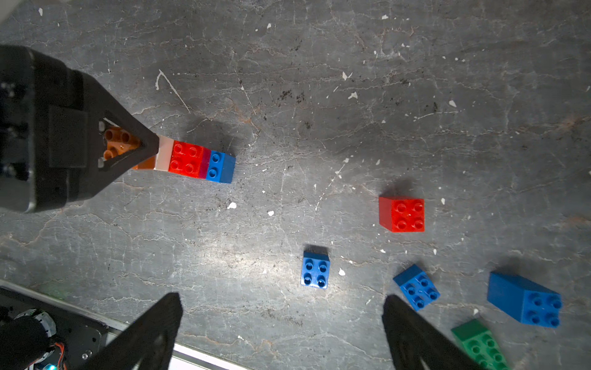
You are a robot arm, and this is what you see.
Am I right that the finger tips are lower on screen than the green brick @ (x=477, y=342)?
no
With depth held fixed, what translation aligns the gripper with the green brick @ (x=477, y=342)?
211 mm to the right, 158 mm down
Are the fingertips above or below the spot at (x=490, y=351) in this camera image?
above
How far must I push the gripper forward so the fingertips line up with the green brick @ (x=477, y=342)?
~71 mm
